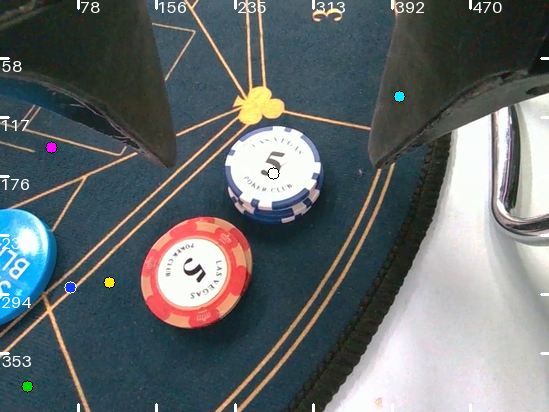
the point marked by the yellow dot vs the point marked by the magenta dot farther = The point marked by the magenta dot.
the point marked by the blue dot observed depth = 14.7cm.
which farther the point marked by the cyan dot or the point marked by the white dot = The point marked by the white dot.
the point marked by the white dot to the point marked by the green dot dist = 12.1cm.
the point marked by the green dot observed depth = 13.1cm.
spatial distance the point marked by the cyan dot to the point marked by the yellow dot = 12.7cm.
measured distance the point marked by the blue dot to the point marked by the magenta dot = 7.6cm.
